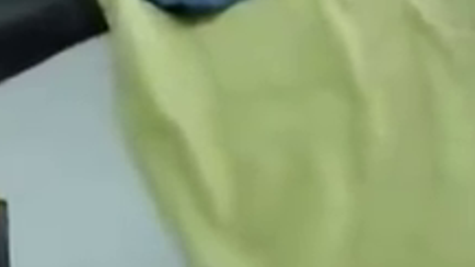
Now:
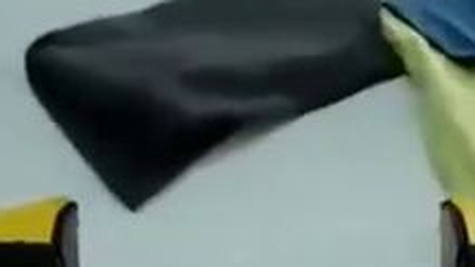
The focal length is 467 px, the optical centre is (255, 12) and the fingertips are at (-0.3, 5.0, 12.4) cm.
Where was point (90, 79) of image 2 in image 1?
out of view
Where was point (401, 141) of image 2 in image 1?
[94, 97]
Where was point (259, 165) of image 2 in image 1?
out of view
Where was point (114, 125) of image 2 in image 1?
out of view
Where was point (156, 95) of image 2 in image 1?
out of view
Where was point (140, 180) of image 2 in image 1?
out of view
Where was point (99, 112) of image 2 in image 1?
out of view
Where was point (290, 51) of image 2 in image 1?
out of view
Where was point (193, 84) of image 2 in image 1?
out of view
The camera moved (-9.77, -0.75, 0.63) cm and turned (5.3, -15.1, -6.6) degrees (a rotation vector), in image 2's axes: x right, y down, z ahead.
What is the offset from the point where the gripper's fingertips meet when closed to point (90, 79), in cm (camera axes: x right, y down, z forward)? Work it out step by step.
Same point in image 1: out of view, so can't triangulate
Depth ≈ 21.1 cm
Right of the camera ≈ -7.8 cm
Down from the camera ≈ 3.2 cm
Offset = (right, down, depth) − fingertips = (-7.8, 3.2, 21.1) − (-0.3, 5.0, 12.4) = (-7.5, -1.8, 8.7) cm
Would the fingertips close on that exact spot? no
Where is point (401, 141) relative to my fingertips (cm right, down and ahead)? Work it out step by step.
Same point in image 1: (94, 97)
Lens distortion: too large to triangulate
Depth ≈ 21.8 cm
Right of the camera ≈ 7.3 cm
Down from the camera ≈ 6.4 cm
Offset = (right, down, depth) − fingertips = (7.3, 6.4, 21.8) − (-0.3, 5.0, 12.4) = (7.6, 1.4, 9.4) cm
Would the fingertips close on that exact spot? no
